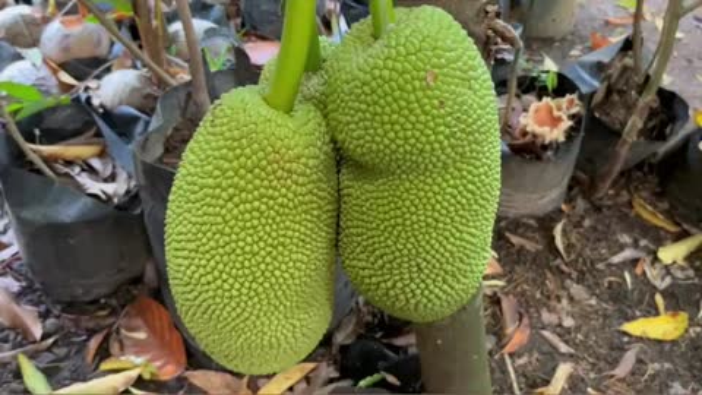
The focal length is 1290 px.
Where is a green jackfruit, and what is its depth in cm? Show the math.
Location: (416, 161)
Edge pixels: (407, 9), (421, 319)
Span in pixels = √((421 − 407)² + (319 − 9)²) = 310 px
Actual span ≈ 30.9 cm
Distance = focal length × actual span / span in pixels = 1290 × 30.9 / 310 = 128.6 cm
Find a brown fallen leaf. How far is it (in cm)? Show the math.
Location: (149, 337)
Edge pixels: (126, 307), (180, 372)
Span in pixels = √((180 − 126)² + (372 − 307)²) = 85 px
Actual span ≈ 13.6 cm
Distance = focal length × actual span / span in pixels = 1290 × 13.6 / 85 = 206.4 cm
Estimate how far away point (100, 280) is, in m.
2.115
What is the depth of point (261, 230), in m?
1.271
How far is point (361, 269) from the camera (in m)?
1.328
